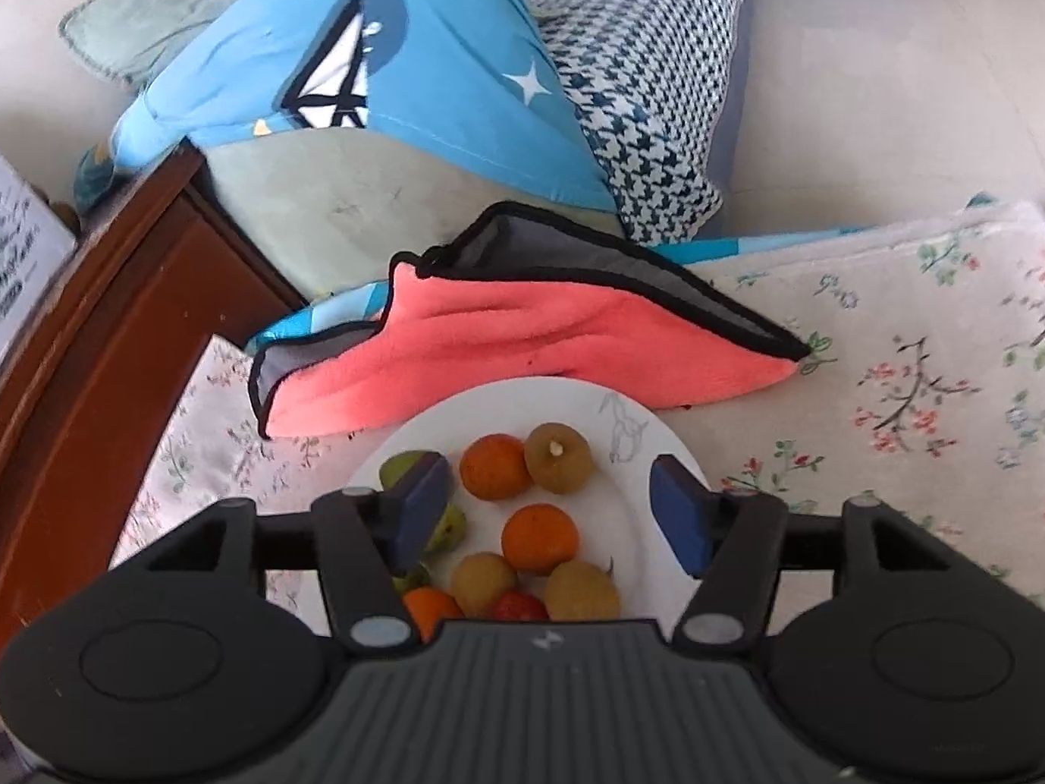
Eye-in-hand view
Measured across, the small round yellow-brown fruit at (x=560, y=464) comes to 2.6 cm.
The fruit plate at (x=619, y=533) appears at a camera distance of 21.2 cm.
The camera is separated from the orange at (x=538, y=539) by 20.3 cm.
